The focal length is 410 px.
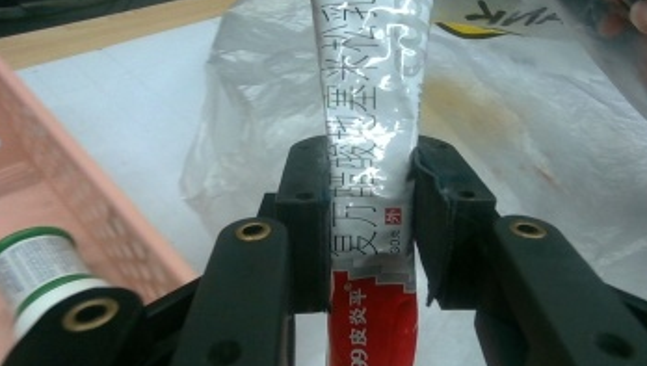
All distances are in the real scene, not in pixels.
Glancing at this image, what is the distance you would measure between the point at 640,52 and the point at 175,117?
32.2cm

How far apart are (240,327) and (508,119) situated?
38.6 cm

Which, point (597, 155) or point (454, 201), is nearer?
point (454, 201)

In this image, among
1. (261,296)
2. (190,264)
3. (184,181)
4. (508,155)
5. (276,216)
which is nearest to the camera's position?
(261,296)

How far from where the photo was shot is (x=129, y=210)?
16.0cm

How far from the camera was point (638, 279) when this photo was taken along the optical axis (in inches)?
10.37

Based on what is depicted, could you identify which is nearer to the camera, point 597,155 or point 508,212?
point 508,212

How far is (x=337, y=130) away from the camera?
88 millimetres

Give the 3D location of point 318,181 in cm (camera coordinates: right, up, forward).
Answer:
(-0.1, 0.0, 8.4)

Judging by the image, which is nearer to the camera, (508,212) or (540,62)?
(508,212)

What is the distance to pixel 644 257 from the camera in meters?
0.28

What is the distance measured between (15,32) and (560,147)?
1.97 meters

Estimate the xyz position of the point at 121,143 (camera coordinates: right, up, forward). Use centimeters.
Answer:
(-14.7, 2.8, 30.5)

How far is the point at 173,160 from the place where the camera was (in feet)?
0.98

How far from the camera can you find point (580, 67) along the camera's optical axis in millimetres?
467

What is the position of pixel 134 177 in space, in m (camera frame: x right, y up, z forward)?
(-0.128, 0.003, 0.283)

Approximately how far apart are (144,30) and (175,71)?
9.4 cm

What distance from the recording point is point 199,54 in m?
0.40

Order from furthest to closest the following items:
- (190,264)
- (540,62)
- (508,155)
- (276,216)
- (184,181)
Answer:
(540,62) → (508,155) → (184,181) → (190,264) → (276,216)

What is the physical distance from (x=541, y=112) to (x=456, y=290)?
0.38m

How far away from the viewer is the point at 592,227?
0.29 meters

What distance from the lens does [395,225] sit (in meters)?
0.09
